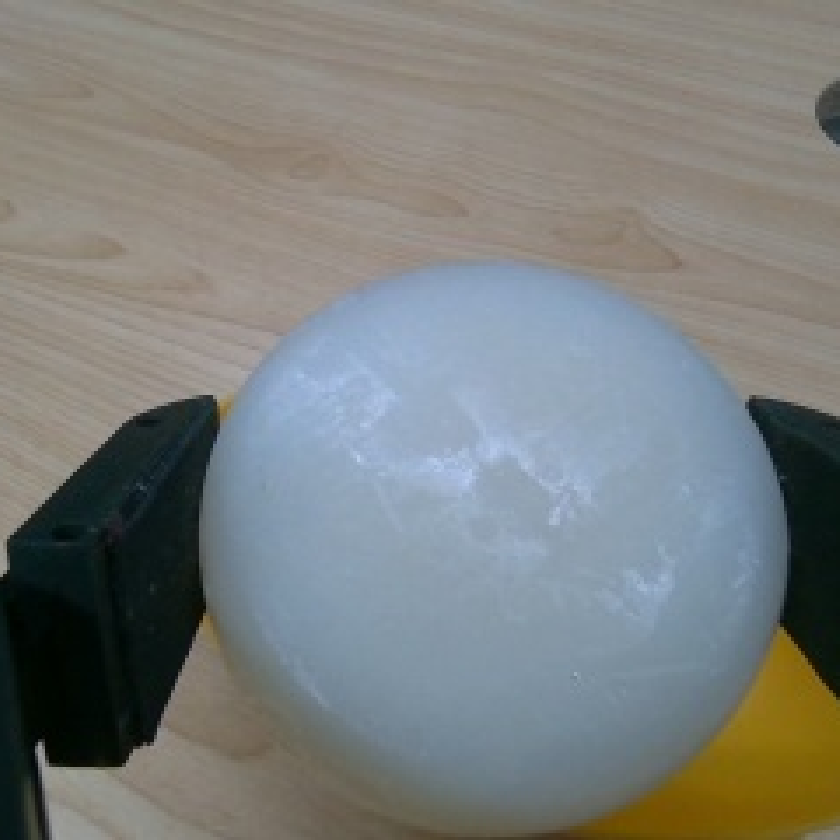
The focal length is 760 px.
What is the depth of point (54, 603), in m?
0.069
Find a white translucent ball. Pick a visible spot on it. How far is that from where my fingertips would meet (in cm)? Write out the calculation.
Where the fingertips would meet: at (474, 478), depth ≈ 11.2 cm
White translucent ball: at (495, 526), depth ≈ 7.6 cm
Forward = object depth - fingertip depth = 7.6 - 11.2 = -3.6 cm
Right of the fingertips ≈ -0.1 cm
Down from the fingertips ≈ 0.2 cm
Distance = √(forward² + right² + down²) = √((-3.6)² + (-0.1)² + 0.2²) = 3.6 cm
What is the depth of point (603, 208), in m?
0.238
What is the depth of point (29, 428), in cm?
21.1
